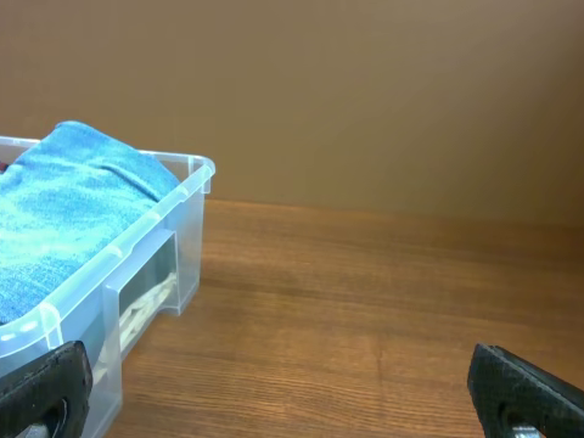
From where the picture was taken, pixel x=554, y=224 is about 61.9 cm away.
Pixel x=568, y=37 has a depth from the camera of 49.8 cm.
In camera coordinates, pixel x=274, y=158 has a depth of 60.9 cm.
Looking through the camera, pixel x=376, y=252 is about 51.8 cm away.
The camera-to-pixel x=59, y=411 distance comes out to 8.2 cm.
